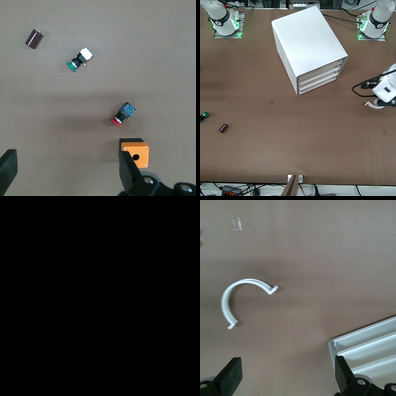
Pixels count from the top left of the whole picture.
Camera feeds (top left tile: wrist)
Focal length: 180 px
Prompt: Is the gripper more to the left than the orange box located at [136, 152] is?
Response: Yes

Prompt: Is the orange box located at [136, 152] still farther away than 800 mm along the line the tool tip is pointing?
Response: No

